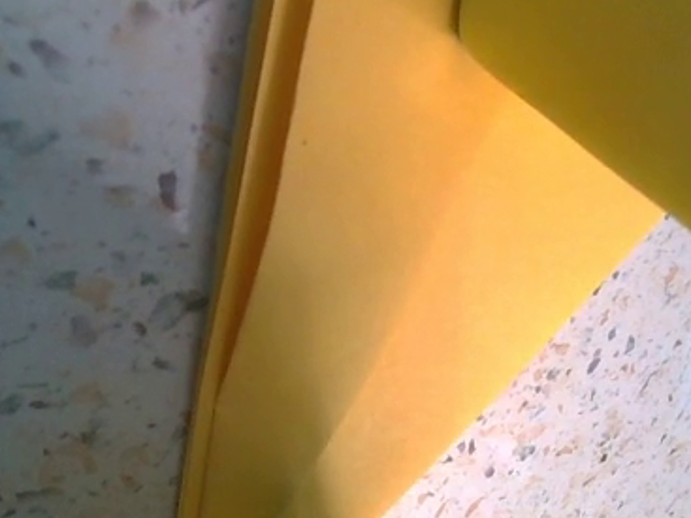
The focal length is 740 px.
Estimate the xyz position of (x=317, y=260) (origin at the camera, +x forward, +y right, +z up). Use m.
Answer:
(0.077, -0.003, 0.000)

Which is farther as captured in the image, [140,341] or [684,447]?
[684,447]

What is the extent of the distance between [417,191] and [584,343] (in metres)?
0.05

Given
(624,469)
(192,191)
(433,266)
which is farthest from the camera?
(624,469)

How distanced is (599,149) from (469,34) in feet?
0.06

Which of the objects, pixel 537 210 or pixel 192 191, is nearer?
pixel 192 191

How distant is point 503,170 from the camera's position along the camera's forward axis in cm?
8.9

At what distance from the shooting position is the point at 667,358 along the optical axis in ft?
0.46

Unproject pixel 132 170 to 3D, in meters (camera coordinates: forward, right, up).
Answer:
(0.062, -0.018, 0.008)

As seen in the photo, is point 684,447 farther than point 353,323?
Yes

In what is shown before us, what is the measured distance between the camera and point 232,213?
6.9 cm

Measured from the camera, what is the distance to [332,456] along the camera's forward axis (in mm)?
91

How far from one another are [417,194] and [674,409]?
10.0cm

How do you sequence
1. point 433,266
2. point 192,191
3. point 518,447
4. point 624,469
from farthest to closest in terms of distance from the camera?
1. point 624,469
2. point 518,447
3. point 433,266
4. point 192,191

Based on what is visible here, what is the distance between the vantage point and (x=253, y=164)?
68 mm

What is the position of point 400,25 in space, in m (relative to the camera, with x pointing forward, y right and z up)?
(0.072, 0.005, 0.022)

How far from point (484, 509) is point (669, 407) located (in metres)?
0.05

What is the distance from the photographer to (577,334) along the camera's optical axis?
0.12 m

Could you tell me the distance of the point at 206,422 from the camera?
0.08 meters

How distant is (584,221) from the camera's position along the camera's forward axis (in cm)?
10.3

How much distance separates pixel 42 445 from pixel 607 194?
3.13 inches

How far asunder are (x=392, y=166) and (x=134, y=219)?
0.03 m

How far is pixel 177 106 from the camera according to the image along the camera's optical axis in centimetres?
6.2
